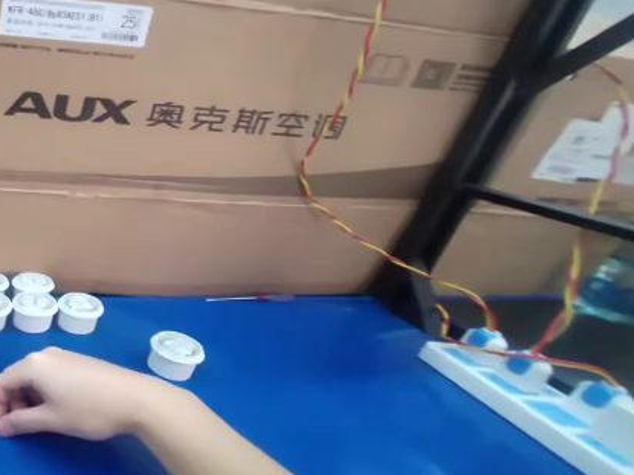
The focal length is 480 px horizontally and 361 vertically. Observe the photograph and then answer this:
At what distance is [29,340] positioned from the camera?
0.480m

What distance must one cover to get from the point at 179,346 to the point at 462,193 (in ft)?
1.441

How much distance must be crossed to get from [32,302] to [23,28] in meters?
0.369

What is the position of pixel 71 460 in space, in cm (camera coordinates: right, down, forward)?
(-15.9, 22.2, 36.3)

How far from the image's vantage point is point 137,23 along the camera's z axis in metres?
0.424

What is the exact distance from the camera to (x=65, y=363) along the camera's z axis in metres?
0.352

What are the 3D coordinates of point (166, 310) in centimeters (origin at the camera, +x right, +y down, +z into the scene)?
(-17.0, 13.5, 67.9)

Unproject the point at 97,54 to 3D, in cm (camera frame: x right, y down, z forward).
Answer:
(-16.7, -22.2, 41.7)

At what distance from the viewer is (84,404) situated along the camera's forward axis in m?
0.335

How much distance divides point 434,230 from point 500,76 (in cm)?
25.4

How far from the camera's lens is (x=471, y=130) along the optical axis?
30.20 inches

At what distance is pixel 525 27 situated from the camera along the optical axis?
715 millimetres

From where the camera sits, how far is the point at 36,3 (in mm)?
357

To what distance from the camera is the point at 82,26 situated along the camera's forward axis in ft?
1.295

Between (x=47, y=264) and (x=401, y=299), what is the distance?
0.484 m

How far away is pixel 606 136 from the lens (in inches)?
36.16
